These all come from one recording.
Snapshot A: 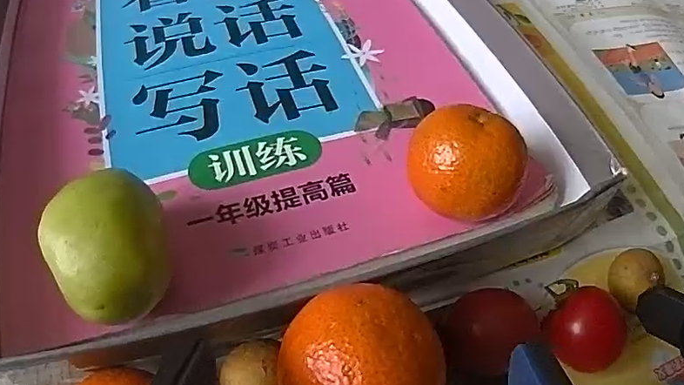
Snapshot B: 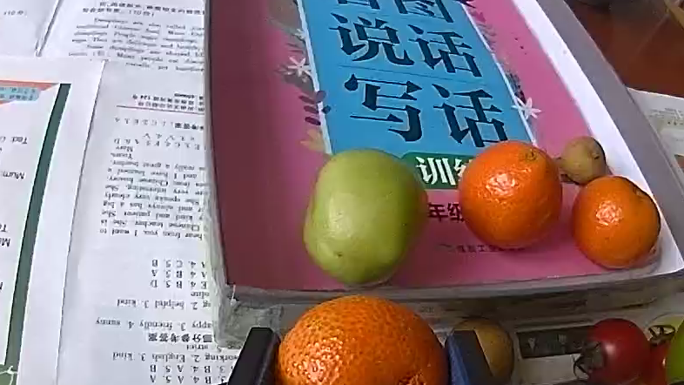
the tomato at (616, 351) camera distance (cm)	19.2
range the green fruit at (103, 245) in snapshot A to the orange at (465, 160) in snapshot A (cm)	11.2
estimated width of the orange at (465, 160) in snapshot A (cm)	4.0
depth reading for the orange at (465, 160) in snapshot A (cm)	17.1
